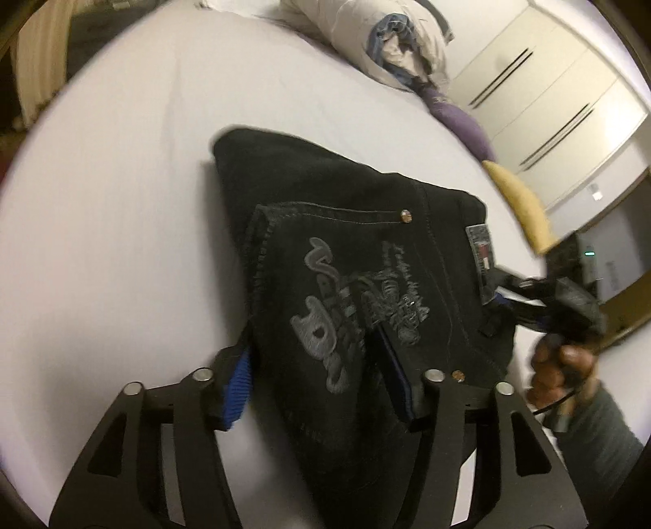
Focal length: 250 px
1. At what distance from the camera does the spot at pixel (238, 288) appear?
5.6 in
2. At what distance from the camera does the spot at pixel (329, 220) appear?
5.6 in
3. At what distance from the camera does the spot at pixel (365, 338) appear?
5.0 in
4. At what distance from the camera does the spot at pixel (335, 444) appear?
3.7 in
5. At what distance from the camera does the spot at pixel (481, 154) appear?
33.5 in
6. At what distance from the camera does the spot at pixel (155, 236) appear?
5.1 in
